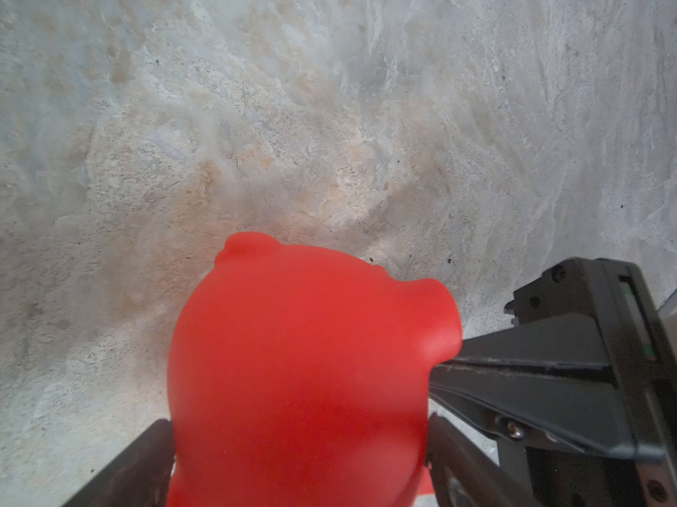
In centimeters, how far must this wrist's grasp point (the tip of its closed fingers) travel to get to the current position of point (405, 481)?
3.5

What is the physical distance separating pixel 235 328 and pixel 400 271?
0.142 metres

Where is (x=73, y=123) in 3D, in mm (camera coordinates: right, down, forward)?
(-119, -55, 115)

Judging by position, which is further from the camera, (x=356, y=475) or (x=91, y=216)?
(x=91, y=216)

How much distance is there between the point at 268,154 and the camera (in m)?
0.157

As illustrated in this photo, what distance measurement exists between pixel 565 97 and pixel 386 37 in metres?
0.187

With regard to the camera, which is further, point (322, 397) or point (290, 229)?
point (290, 229)

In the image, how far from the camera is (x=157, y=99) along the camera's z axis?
13.1cm

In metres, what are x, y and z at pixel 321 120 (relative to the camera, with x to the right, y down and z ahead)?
(-0.011, -0.074, 0.172)

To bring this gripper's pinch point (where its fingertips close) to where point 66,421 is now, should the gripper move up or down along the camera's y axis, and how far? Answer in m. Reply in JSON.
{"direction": "down", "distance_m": 0.020}

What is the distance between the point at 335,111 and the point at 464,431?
0.240 meters

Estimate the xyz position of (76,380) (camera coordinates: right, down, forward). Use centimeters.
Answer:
(-12.4, 5.7, 11.8)

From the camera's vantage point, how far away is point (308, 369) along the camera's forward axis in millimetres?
80

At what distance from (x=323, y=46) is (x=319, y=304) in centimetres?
15.5

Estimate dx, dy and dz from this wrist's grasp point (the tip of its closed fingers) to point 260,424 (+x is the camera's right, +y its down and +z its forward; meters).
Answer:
(-0.010, -0.008, -0.015)

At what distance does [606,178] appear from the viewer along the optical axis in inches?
12.37

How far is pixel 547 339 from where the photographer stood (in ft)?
0.387

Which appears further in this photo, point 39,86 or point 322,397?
point 39,86

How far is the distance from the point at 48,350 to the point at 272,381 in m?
0.119

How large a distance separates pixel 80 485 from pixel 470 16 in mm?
360

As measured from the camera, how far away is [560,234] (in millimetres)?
284

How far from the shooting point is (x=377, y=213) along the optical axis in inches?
7.58

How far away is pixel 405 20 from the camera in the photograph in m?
0.198

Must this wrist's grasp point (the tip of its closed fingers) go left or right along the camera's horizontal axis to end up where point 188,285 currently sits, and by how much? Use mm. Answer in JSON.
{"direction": "left", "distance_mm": 66}

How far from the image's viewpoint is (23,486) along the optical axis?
10.8cm
